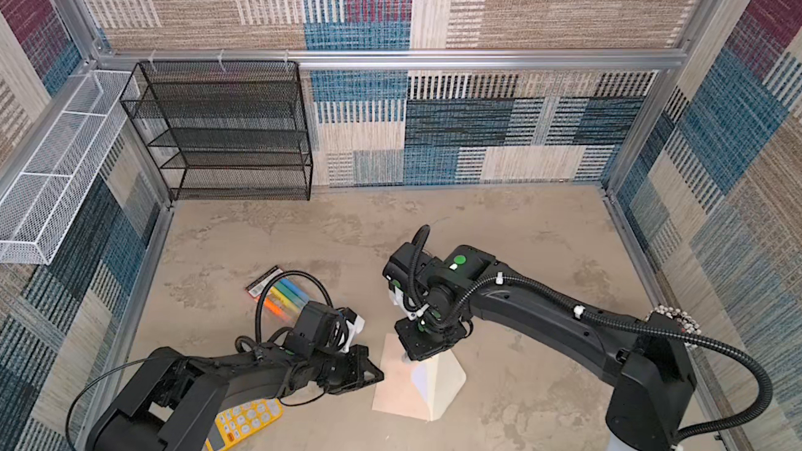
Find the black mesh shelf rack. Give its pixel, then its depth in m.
(214, 129), 1.112 m
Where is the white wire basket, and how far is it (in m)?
(27, 225), 0.711 m
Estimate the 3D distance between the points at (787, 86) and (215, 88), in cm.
104.4
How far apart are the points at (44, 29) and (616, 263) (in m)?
1.252
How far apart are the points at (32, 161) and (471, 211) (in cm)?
91.1
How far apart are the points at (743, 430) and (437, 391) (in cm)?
55.5
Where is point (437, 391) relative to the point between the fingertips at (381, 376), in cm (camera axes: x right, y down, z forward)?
10.7, 3.1, 0.7
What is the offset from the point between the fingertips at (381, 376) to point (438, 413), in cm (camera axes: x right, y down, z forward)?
10.4, 6.1, -2.2
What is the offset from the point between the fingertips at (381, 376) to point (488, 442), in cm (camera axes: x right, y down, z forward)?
18.9, 10.3, -4.8
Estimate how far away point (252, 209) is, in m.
1.189
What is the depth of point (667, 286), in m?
1.049
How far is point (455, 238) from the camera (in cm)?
113.1
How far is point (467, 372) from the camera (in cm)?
88.2
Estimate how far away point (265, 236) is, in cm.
113.7
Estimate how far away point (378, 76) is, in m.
1.022
